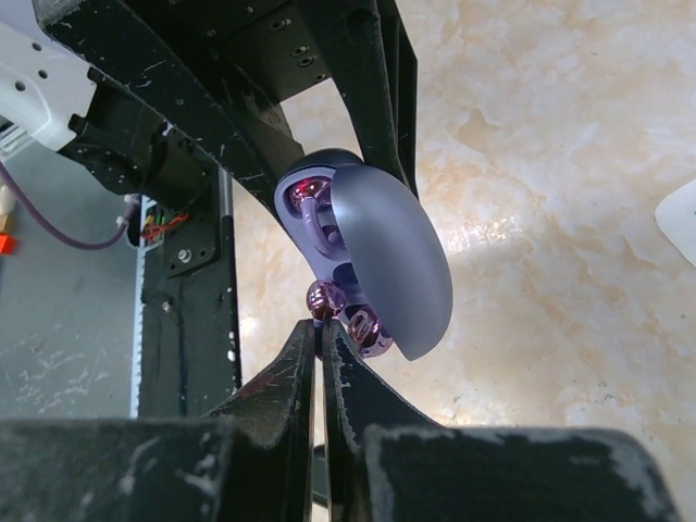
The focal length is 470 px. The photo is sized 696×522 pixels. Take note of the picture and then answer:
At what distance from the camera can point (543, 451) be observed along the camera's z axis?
0.108 feet

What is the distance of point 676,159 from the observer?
29.8cm

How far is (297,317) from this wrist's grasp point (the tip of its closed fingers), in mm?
251

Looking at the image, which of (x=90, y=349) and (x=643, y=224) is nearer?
(x=643, y=224)

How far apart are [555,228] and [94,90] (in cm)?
36.9

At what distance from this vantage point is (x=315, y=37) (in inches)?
4.78

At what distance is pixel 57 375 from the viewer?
0.51m

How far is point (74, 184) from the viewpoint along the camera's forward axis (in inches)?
25.03

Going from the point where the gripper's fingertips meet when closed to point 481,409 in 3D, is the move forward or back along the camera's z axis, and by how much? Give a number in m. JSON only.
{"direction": "forward", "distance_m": 0.155}

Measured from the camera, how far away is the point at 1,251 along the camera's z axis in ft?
2.14

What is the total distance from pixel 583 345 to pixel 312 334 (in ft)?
0.73

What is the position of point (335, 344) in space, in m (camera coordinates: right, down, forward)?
(-0.003, 0.021, 0.118)

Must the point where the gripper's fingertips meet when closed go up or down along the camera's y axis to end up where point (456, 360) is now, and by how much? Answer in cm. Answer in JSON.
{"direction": "down", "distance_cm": 4.6}

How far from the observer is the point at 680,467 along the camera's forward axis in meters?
0.25

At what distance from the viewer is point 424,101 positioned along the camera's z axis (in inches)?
16.01

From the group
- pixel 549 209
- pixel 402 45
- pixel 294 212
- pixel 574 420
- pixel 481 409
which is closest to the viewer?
pixel 294 212

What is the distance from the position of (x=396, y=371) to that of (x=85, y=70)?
34.0cm

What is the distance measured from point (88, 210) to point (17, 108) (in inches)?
10.61

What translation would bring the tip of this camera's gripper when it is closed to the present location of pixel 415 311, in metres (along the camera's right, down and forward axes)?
(0.026, -0.008, -0.023)

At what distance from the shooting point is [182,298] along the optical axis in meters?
0.46

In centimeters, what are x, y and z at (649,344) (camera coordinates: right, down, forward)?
(17.3, 4.8, 27.3)

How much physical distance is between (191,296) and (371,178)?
1.242 feet

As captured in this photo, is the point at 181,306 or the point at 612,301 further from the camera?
the point at 181,306

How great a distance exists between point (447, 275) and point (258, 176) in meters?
0.07

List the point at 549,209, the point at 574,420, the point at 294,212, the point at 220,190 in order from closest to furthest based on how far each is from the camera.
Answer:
the point at 294,212 → the point at 574,420 → the point at 549,209 → the point at 220,190

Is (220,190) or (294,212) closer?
(294,212)

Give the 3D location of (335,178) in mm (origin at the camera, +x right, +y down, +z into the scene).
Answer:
(-3, -21, 121)
